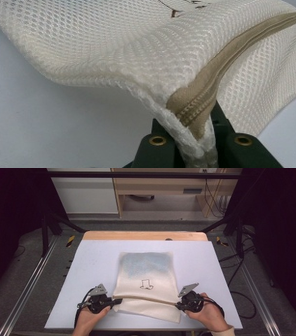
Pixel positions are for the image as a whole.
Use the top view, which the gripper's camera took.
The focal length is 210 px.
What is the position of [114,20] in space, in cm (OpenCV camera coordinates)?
(-3.1, -5.9, 20.2)

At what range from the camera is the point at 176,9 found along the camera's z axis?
0.235m

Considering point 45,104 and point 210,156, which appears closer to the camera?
point 210,156

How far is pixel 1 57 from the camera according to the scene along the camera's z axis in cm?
17.4

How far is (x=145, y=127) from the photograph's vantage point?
0.159 metres

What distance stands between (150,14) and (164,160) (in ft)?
0.610

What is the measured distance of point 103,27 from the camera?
0.193 metres

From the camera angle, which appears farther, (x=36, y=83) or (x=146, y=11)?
(x=146, y=11)

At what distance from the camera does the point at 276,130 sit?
17.8cm

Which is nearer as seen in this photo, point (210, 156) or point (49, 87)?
point (210, 156)

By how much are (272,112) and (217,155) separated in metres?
0.138

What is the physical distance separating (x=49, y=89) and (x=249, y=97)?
0.152 meters

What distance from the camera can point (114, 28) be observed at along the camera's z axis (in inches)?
7.72

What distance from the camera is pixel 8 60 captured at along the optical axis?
0.173m

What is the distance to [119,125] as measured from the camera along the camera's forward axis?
0.158 metres

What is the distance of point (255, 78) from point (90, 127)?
13.0cm

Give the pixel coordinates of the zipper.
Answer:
[231,56]

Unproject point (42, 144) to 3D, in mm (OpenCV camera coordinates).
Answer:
(-69, 39, 139)
